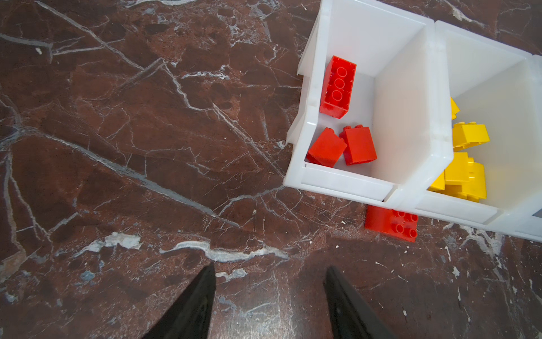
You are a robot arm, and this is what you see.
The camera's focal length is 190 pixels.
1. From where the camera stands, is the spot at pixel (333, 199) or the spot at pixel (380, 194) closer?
spot at pixel (380, 194)
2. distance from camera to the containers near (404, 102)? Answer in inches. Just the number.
7.9
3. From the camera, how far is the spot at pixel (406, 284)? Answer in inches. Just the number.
8.4
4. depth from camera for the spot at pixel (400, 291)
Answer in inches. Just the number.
8.3
